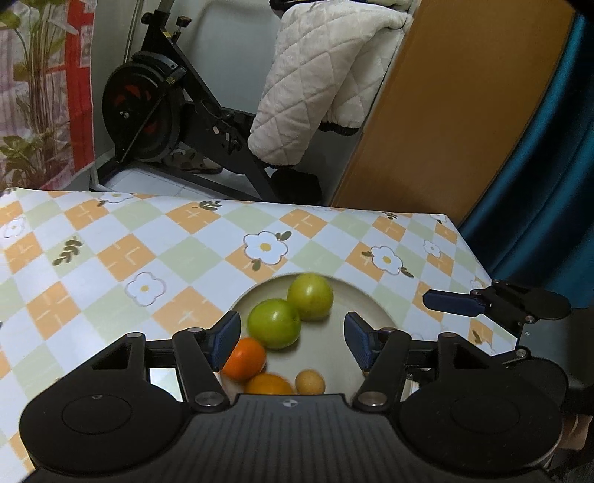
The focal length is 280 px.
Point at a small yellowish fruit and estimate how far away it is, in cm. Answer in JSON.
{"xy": [310, 382], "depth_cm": 21.9}
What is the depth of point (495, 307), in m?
0.17
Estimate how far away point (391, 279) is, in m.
0.37
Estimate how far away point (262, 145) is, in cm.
69.6
